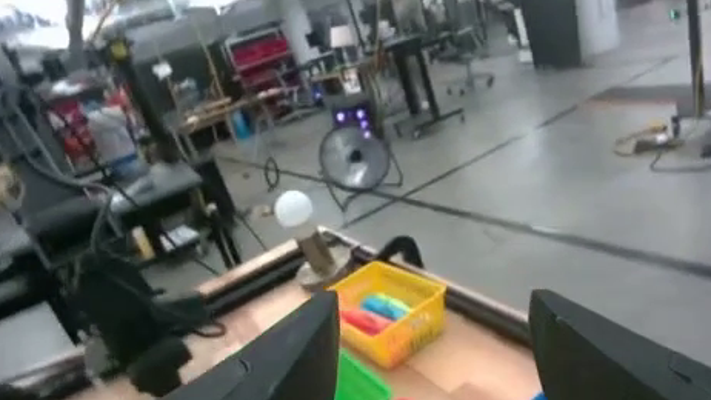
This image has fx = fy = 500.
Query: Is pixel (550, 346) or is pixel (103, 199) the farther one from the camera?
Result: pixel (103, 199)
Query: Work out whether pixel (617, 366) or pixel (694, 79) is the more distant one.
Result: pixel (694, 79)
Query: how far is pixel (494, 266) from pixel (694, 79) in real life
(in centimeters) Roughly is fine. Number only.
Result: 216
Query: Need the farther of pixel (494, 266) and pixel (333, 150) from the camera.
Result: pixel (333, 150)
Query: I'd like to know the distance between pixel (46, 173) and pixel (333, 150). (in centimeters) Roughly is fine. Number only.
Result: 327
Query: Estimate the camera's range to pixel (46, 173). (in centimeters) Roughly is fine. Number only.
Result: 56
